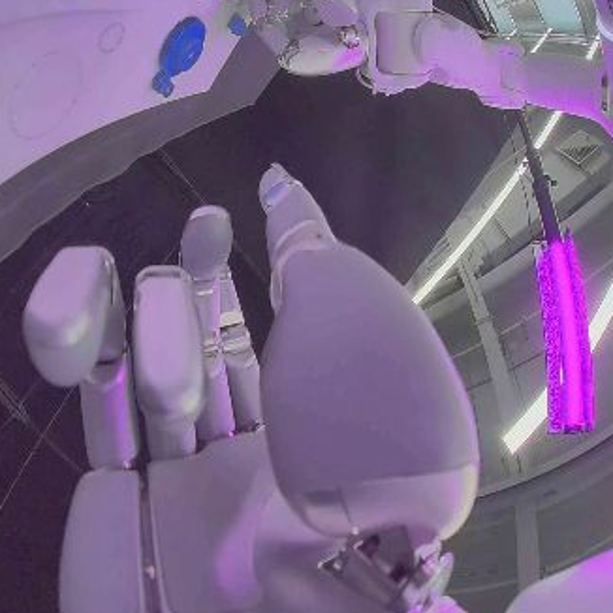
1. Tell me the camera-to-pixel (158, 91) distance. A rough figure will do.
8 inches
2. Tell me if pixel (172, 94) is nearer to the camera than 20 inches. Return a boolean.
true
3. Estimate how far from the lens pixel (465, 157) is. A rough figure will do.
45 inches
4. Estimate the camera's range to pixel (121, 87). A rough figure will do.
6 inches
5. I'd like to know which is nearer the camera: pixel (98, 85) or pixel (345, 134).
pixel (98, 85)
